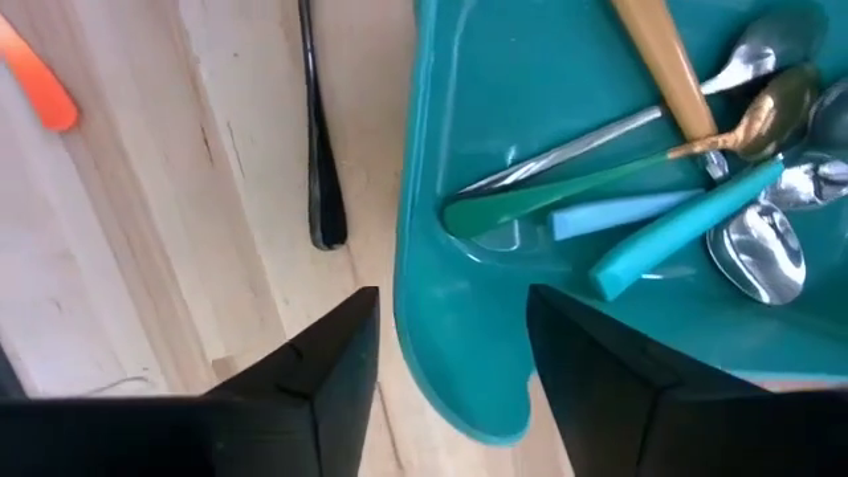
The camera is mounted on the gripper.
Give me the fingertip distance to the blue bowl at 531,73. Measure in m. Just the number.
0.141

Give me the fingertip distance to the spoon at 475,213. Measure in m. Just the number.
0.104

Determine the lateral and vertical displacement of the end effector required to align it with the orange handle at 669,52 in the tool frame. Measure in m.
right 0.103, up 0.066

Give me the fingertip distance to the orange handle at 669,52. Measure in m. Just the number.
0.169

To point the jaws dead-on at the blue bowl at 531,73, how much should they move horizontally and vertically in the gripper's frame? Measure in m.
right 0.041, up 0.056

